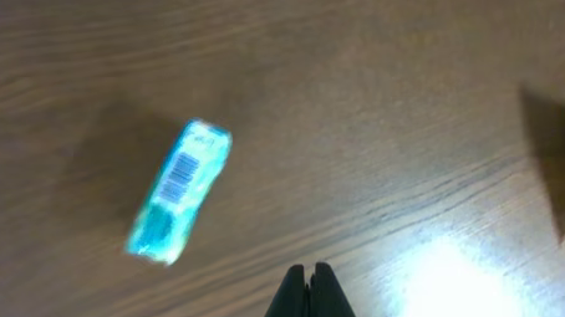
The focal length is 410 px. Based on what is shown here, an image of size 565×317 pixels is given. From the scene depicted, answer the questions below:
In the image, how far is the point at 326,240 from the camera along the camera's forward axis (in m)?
0.287

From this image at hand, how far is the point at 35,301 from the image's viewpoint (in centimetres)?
24.1

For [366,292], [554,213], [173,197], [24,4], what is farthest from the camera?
[554,213]

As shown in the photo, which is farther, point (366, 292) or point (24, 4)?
point (366, 292)

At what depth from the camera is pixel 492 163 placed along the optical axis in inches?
12.92

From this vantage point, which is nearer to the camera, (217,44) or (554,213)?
(217,44)

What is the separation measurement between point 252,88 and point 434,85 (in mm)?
150

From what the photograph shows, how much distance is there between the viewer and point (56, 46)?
250mm

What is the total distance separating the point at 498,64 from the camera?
1.102 ft

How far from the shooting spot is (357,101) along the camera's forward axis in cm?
29.9

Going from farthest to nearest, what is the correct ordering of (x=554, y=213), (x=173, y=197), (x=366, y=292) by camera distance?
(x=554, y=213) → (x=366, y=292) → (x=173, y=197)

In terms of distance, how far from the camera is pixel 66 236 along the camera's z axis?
0.810ft

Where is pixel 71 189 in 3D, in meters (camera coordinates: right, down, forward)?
(-0.124, 0.018, 0.249)

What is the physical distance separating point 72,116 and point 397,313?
25.9cm

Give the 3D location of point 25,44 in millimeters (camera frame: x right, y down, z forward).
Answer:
(-151, -68, 246)

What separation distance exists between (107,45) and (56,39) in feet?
0.092

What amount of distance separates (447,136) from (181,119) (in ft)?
0.675

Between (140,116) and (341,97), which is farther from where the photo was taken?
(341,97)

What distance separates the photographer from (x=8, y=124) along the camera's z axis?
242mm

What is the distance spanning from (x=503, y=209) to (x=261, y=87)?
0.742 feet

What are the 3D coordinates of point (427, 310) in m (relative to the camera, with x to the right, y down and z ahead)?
(0.111, 0.116, 0.305)

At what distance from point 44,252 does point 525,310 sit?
14.17 inches

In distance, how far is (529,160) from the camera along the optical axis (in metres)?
0.339
